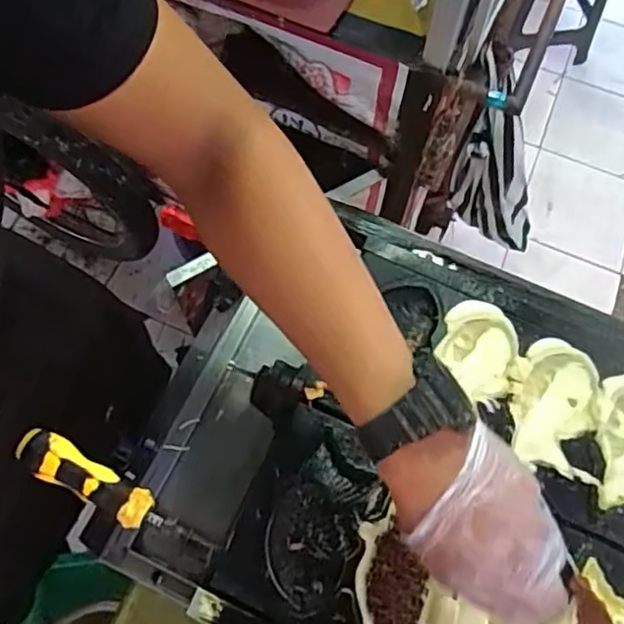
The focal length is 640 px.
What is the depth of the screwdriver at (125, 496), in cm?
51.1
